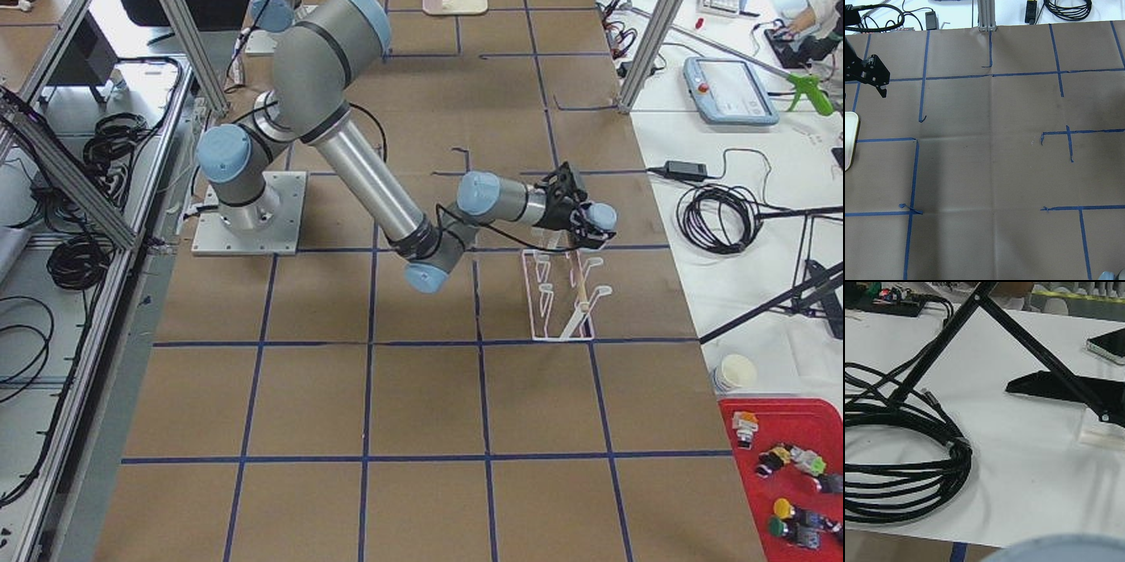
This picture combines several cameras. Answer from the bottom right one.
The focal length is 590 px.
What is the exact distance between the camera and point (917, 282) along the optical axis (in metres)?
1.341

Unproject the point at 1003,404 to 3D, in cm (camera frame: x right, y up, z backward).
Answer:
(2.4, 2.2, -77.0)

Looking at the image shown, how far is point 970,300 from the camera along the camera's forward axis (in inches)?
25.44

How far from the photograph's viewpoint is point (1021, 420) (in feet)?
2.431

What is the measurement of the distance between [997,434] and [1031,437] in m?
0.041

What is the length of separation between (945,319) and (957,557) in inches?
23.51

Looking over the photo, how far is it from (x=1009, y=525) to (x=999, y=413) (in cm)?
21.0

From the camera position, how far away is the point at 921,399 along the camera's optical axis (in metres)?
0.702

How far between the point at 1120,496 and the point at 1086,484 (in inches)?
1.55

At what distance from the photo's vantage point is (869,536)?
0.442m

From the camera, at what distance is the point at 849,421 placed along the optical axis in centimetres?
70.1

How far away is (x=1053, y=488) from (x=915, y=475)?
149 mm

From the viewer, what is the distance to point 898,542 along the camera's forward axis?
43.8cm

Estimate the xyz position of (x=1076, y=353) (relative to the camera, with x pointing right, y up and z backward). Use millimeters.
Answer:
(144, 109, -919)

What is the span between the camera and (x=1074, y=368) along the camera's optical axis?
871 millimetres

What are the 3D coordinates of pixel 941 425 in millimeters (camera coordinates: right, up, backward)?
(-51, -4, -692)

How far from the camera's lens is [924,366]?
0.703 m
